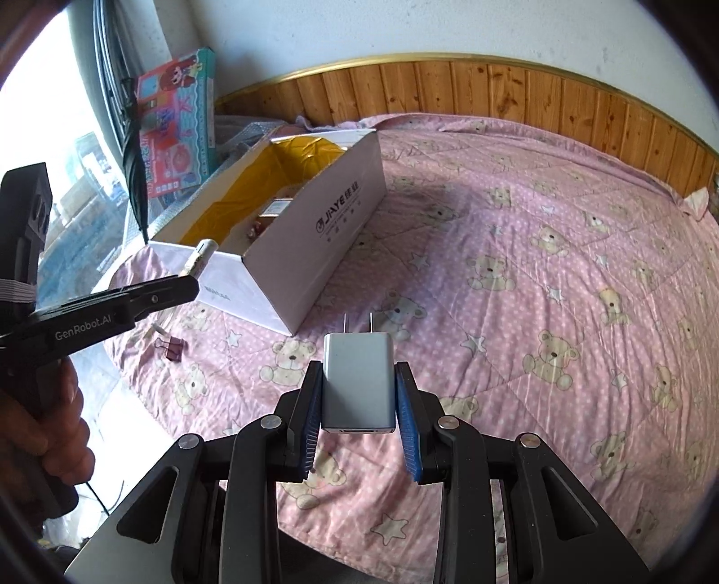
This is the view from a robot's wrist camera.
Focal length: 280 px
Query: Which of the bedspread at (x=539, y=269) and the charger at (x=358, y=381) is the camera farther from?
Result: The bedspread, it's more distant.
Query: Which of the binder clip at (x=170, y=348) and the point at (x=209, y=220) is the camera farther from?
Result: The point at (x=209, y=220), it's more distant.
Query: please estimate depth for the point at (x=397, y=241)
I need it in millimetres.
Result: I'd estimate 373 mm.
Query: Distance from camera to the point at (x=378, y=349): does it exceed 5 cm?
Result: yep
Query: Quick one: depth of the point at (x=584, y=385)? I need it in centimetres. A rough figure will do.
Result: 19 cm, roughly.
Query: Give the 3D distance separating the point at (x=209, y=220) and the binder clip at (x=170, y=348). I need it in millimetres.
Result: It comes to 211 mm.
